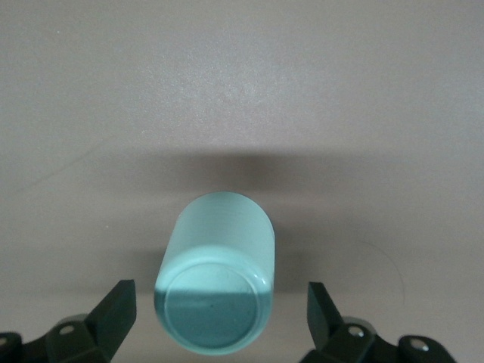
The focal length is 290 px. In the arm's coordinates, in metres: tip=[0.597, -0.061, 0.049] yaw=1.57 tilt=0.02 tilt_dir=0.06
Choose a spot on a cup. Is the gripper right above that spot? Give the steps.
Cup: pixel (218, 294)
Spot straight below the gripper: (224, 289)
Gap right in the image: about -0.001 m
Gap up in the image: about 0.011 m
Image right, in the arm's axes = (cos(yaw), sin(yaw)) = (cos(1.57), sin(1.57)) = (0.001, 1.000)
Image up, in the arm's axes = (-sin(yaw), cos(yaw)) = (-1.000, 0.001)
Move = gap right * image right + gap up * image up = -0.001 * (0.001, 1.000) + 0.011 * (-1.000, 0.001) = (-0.011, -0.001) m
Target = tip + move = (0.597, -0.061) + (-0.011, -0.001) = (0.586, -0.062) m
Distance to move = sqrt((-0.011)^2 + (-0.001)^2) = 0.011 m
Lined up (within 0.02 m)? 0.011 < 0.02, so yes
